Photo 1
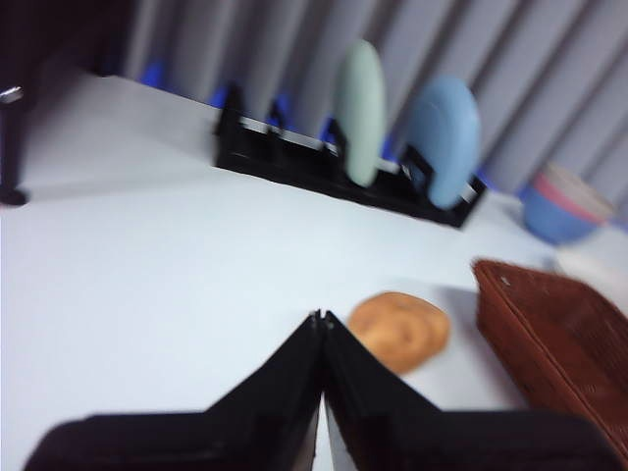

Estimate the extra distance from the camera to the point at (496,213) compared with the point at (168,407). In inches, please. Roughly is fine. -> About 23 inches.
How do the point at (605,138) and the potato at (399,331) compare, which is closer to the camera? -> Looks like the potato at (399,331).
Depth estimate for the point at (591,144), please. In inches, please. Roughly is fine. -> Estimated at 39 inches.
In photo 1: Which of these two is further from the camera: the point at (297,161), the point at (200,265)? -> The more distant is the point at (297,161).
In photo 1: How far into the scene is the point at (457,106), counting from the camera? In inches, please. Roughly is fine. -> 24 inches from the camera.
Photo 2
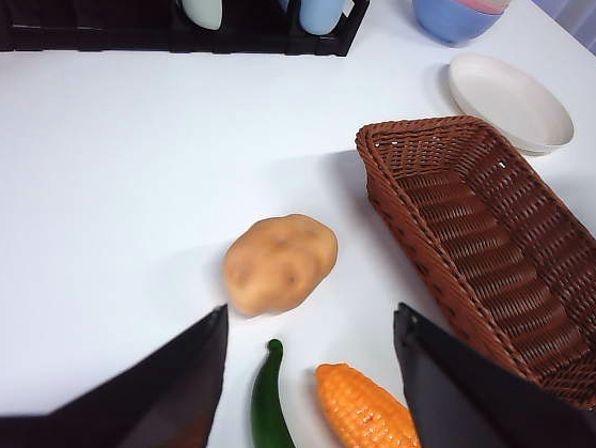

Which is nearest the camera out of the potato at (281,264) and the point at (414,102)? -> the potato at (281,264)
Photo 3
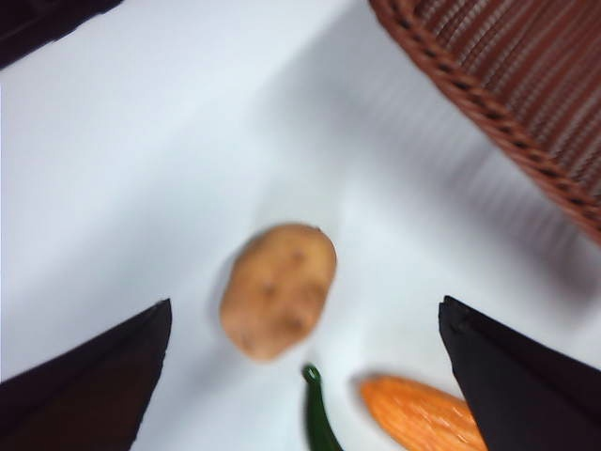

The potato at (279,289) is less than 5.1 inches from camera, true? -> No
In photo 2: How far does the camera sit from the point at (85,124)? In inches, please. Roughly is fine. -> It's 17 inches away.
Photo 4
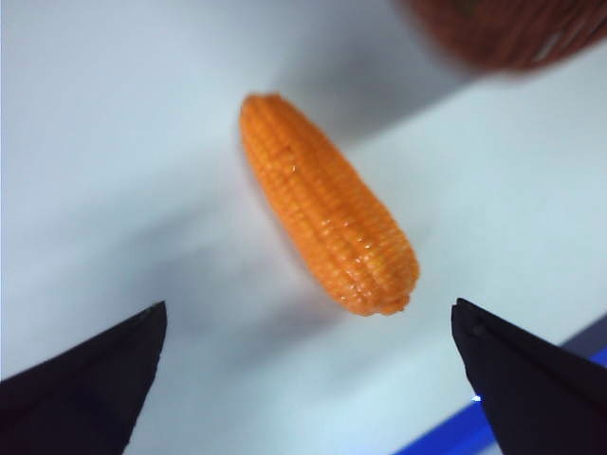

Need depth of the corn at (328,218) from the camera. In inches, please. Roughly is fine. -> 8 inches, roughly.
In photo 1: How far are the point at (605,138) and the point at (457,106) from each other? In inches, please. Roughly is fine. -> approx 23 inches
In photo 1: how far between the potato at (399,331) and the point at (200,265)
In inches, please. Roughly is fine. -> Straight line: 7 inches.
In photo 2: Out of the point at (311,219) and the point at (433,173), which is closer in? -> Pretty sure it's the point at (311,219).
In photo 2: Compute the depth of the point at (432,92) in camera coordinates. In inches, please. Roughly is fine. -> About 27 inches from the camera.
